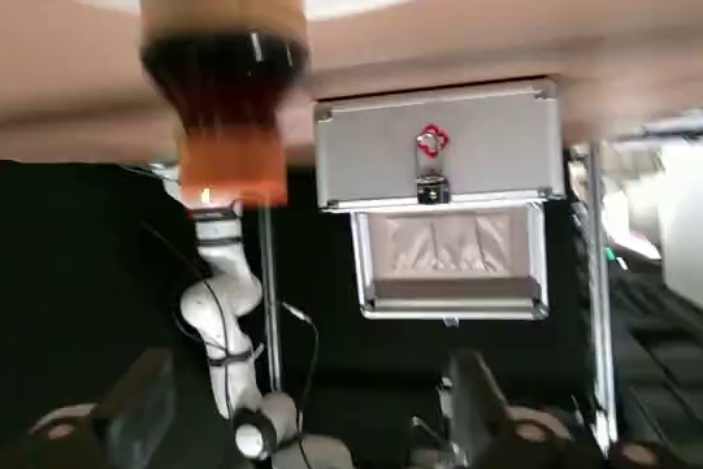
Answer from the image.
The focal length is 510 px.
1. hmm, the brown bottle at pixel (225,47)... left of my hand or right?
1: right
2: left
2: left
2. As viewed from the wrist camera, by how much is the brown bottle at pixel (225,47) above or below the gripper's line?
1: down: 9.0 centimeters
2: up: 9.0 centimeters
2: up: 9.0 centimeters
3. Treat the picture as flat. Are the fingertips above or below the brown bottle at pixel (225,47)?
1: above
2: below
2: below
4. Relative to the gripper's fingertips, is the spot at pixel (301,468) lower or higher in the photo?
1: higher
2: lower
2: lower
